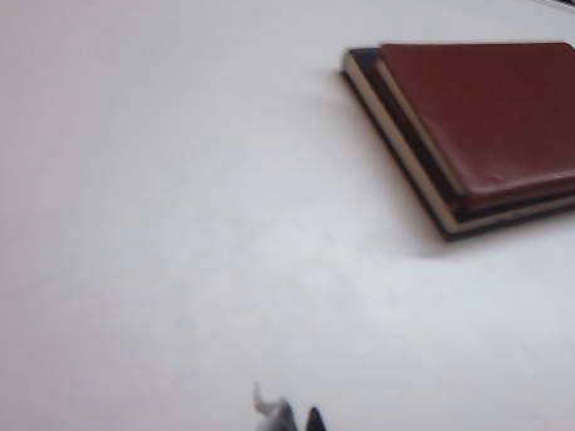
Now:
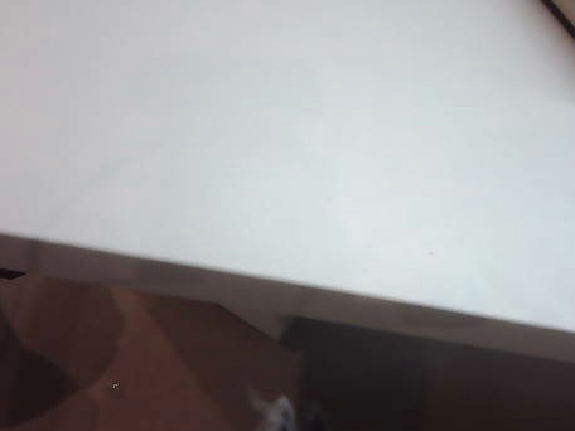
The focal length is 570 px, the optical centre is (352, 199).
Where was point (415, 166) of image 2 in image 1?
[247, 357]
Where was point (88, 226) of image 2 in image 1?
out of view
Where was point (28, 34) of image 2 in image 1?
out of view
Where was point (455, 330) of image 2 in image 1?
out of view
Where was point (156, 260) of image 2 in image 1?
out of view
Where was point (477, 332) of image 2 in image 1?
out of view
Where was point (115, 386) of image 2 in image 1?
out of view
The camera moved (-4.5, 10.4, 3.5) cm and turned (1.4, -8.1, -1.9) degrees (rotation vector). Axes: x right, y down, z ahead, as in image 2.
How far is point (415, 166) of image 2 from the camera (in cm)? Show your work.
In image 1: (247, 357)
Lens distortion: small
With the camera's turn undone = (247, 357) rotated by (-1.4, 8.1, 1.9) degrees = (323, 367)
Parallax in y = 367 − 166 = 201 px
Pixels from centre = 367 − 199 = 168 px
Depth = (focal length × move down − pixels from centre × move ahead) ÷ parallax = (570 × 10.4 − 168 × 3.5) ÷ 201 = (5928 − 588) ÷ 201 = 5340 ÷ 201 = 26.6 cm
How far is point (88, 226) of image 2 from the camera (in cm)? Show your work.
In image 1: out of view, so can't triangulate
Depth by eye ≈ 20.9 cm
